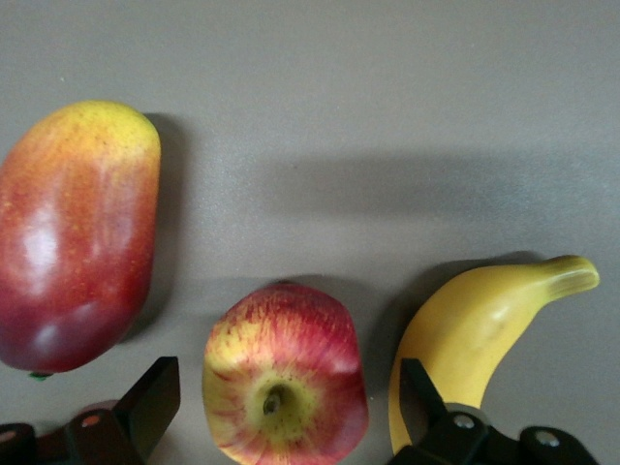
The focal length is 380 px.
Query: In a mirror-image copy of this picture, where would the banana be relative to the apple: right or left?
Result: left
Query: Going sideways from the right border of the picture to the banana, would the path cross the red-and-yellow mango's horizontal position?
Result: no
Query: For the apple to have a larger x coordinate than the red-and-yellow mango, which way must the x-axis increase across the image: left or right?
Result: right
